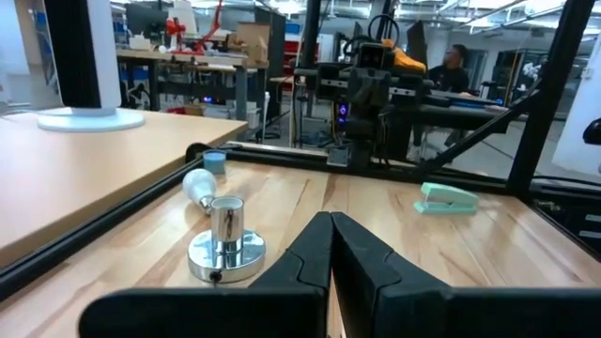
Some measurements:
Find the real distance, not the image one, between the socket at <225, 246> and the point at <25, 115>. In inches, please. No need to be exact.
Close to 44in.

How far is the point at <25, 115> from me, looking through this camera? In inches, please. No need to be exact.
It's 40in away.

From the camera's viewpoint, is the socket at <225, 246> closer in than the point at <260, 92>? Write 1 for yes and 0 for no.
1

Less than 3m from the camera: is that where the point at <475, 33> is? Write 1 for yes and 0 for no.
0

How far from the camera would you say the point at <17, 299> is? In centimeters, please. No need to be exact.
Estimated at 30cm.

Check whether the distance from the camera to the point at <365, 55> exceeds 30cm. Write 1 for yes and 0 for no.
1

